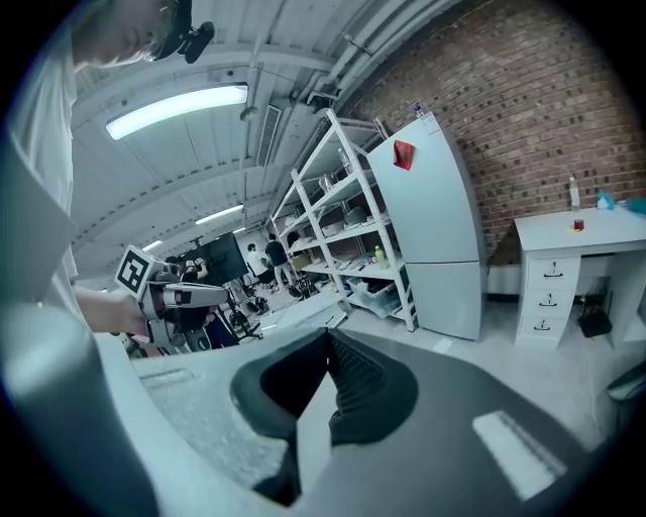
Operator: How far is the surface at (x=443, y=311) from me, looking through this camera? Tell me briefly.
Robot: I'd say 3.2 ft.
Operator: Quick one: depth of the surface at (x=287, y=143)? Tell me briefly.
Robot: It's roughly 6.9 ft from the lens.
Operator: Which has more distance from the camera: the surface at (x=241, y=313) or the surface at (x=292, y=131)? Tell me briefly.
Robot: The surface at (x=241, y=313) is further away.
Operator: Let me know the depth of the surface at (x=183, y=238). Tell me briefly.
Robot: Approximately 14.0 ft.
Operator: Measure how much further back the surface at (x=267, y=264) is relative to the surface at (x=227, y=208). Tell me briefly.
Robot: Close to 3.3 ft.
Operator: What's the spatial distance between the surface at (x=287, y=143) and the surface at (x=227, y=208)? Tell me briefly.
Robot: Roughly 8.2 ft.
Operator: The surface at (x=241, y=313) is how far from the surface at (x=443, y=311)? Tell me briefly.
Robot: Around 10.8 ft, point to point.
